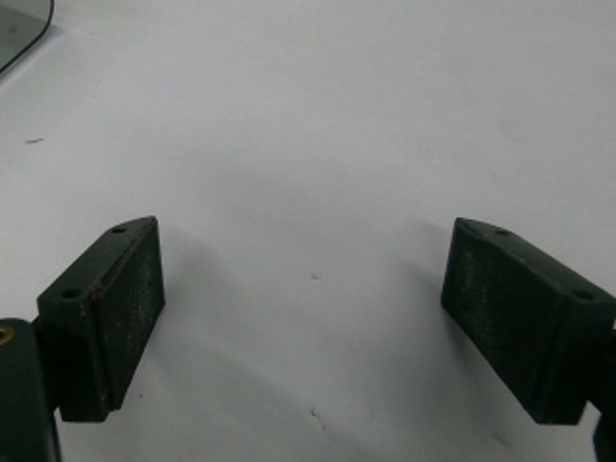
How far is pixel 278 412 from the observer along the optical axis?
93 millimetres

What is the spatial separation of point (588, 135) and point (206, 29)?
132 millimetres

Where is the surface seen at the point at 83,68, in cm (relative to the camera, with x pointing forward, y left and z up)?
(13.6, 7.7, 5.6)

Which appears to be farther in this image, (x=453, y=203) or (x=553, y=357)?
(x=453, y=203)

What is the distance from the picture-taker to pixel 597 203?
0.127 meters

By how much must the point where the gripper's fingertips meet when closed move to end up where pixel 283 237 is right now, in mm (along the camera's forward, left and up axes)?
(1, 5, 5)

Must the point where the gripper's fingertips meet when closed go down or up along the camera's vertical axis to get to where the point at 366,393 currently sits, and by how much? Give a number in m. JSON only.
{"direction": "down", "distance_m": 0.031}

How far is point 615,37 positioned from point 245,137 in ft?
0.461

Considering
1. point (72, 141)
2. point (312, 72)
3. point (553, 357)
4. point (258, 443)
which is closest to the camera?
point (553, 357)

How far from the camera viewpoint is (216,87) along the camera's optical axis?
0.137 metres

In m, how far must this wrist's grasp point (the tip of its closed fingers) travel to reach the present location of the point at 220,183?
0.032

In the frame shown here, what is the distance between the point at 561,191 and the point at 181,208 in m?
0.109

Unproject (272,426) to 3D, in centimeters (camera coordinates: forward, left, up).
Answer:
(9.2, 0.8, -4.3)

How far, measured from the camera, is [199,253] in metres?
0.109

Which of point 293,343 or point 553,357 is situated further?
point 293,343

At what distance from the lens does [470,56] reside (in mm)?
152

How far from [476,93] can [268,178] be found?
0.253 ft

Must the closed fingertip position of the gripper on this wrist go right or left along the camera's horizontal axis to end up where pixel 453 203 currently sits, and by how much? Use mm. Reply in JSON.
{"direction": "right", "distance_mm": 43}

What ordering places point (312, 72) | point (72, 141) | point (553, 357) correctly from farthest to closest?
point (312, 72) > point (72, 141) > point (553, 357)

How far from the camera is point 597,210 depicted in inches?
4.95

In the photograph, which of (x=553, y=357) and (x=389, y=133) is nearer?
(x=553, y=357)

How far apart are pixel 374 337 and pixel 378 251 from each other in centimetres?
2.3

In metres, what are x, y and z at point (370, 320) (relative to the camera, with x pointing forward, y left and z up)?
(0.105, -0.015, -0.022)

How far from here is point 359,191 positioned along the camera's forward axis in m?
0.122

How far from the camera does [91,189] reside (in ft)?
0.376

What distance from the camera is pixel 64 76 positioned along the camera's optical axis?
0.440 ft
